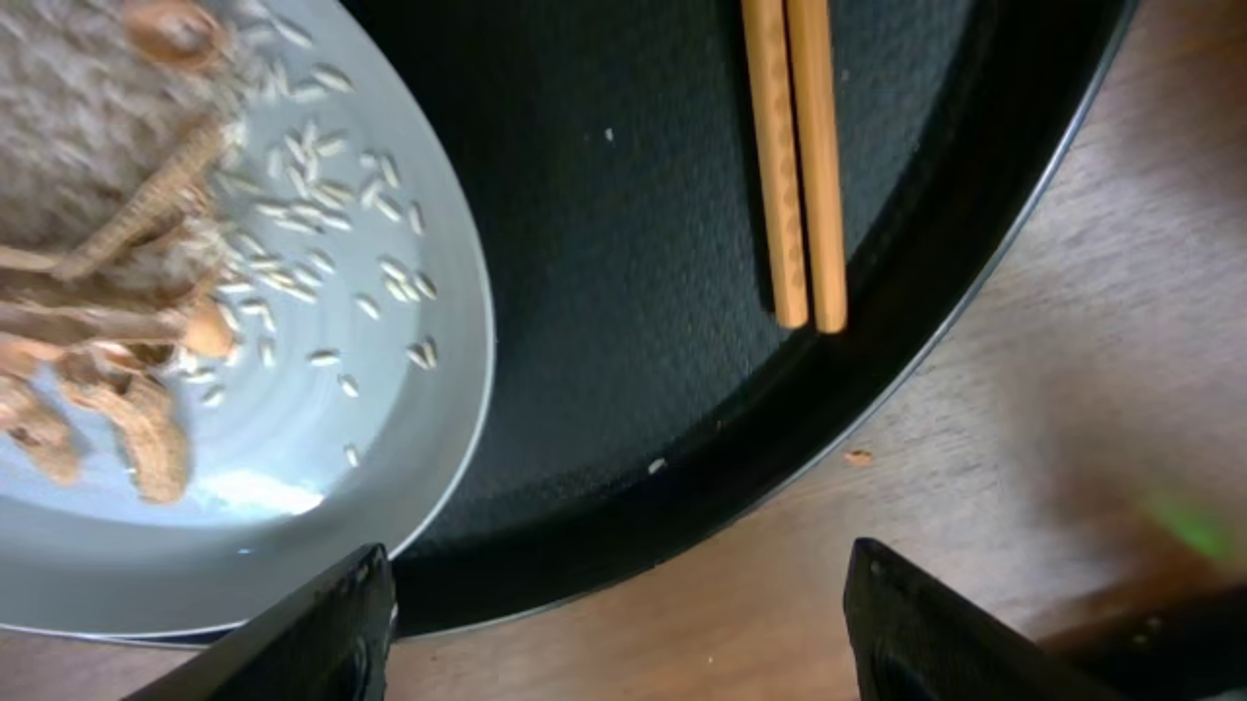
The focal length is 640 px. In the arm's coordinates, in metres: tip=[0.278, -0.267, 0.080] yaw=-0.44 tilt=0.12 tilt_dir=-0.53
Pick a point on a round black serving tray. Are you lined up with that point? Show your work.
Round black serving tray: pixel (643, 333)
Where the gripper would land: (586, 337)
Gap right in the image ≈ 0.015 m
Gap up in the image ≈ 0.001 m
Image right, in the arm's axes = (cos(yaw), sin(yaw)) = (cos(-0.44), sin(-0.44)) = (0.905, -0.426)
Image up, in the arm's axes = (-sin(yaw), cos(yaw)) = (0.426, 0.905)
Move = gap right * image right + gap up * image up = 0.015 * (0.905, -0.426) + 0.001 * (0.426, 0.905) = (0.014, -0.005) m
Goal = tip + move = (0.278, -0.267) + (0.014, -0.005) = (0.292, -0.272) m
Length of the move = sqrt(0.014^2 + (-0.005)^2) = 0.015 m
Lined up (within 0.02 m)? 0.015 < 0.02, so yes
